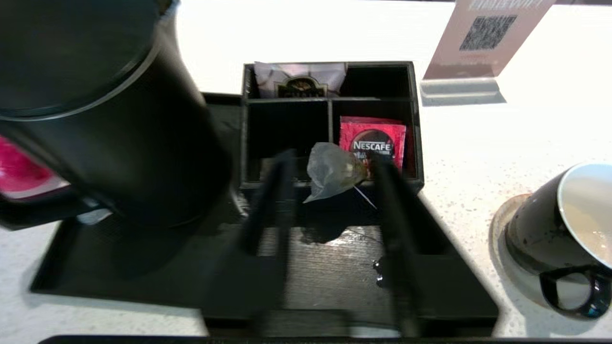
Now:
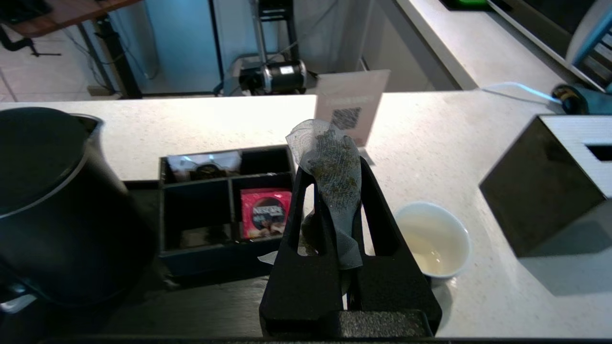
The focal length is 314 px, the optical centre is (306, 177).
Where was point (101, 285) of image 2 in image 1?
[175, 210]
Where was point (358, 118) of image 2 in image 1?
[505, 34]
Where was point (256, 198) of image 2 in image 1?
[359, 129]
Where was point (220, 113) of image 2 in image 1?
[311, 19]
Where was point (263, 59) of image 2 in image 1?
out of view
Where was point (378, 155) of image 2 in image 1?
[515, 89]
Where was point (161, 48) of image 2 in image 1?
out of view
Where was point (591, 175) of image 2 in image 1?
out of view
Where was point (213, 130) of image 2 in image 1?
[302, 40]
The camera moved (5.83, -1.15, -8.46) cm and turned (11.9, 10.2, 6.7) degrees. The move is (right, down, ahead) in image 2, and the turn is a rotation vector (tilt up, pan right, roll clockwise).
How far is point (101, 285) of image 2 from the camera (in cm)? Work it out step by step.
Same point in image 1: (175, 210)
Lens distortion: small
Without the rotation = (175, 210) rotated by (-11.9, -10.2, -6.7) degrees = (104, 307)
Disparity in y = 307 − 285 = 22 px
Pixels from centre = 307 − 177 = 130 px
Depth = (focal length × move down − pixels from centre × move ahead) / disparity = (314 × (-1.15) − 130 × (-8.46)) / 22 = (-361.1 − (-1099.8)) / 22 = 738.7 / 22 = 33.6 cm
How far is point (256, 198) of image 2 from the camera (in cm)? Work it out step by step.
Same point in image 1: (359, 129)
Lens distortion: small
Without the rotation = (359, 129) rotated by (-11.9, -10.2, -6.7) degrees = (300, 192)
Disparity in x = 300 − 256 = 44 px
Pixels from centre = 300 − 306 = -6 px
Depth = (focal length × move right − pixels from centre × move ahead) / disparity = (314 × 5.83 − (-6) × (-8.46)) / 44 = (1830.62 − 50.76) / 44 = 1779.86 / 44 = 40.5 cm
